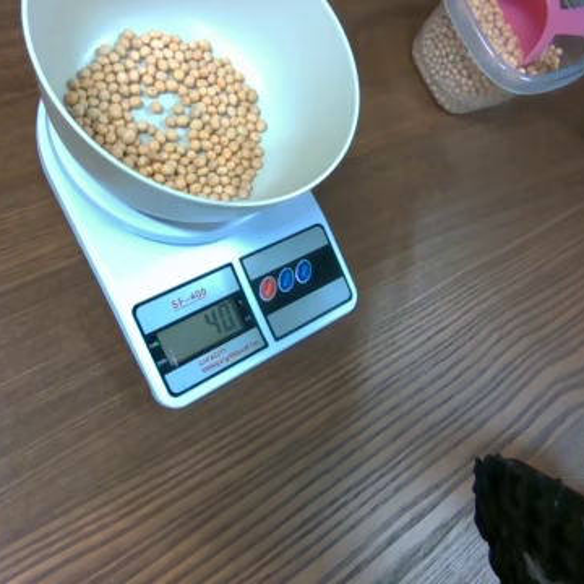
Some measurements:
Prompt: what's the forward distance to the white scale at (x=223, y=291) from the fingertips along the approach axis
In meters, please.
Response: Roughly 0.206 m ahead of the tips.

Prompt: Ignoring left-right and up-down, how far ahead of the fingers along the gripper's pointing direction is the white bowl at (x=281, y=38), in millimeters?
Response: About 272 mm.

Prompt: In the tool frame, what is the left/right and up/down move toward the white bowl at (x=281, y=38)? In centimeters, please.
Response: Move the gripper 2.2 cm right and 7.1 cm up.

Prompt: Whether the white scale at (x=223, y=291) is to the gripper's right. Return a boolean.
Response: false

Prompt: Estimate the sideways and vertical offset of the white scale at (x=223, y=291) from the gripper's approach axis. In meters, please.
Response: Move 0.012 m left and 0.062 m down.

